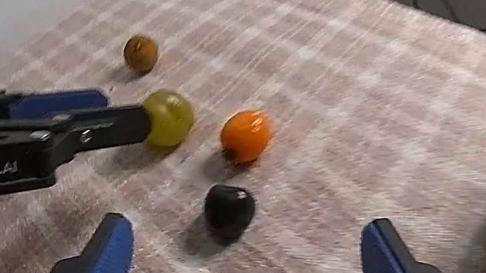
(1) Consider two statements: the brown round fruit @ (141, 51) is to the right of the small dark fruit @ (229, 209), and the brown round fruit @ (141, 51) is to the left of the small dark fruit @ (229, 209). Which statement fails, the first claim or the second claim?
a: the first claim b: the second claim
Solution: a
(2) Ranked by vertical place in the image, with rank 1 nearest the top edge, which of the brown round fruit @ (141, 51) or the small mandarin @ (245, 135) has the lower-numbered rank?
a: the small mandarin b: the brown round fruit
Solution: b
(3) If I crop a thin strip at a time from the left side, which of the small dark fruit @ (229, 209) or the brown round fruit @ (141, 51) stays in the picture longer?
a: the small dark fruit b: the brown round fruit
Solution: a
(4) If a sonar at the camera pinged, whose echo would come back first, the brown round fruit @ (141, 51) or the small dark fruit @ (229, 209)?
a: the brown round fruit b: the small dark fruit
Solution: b
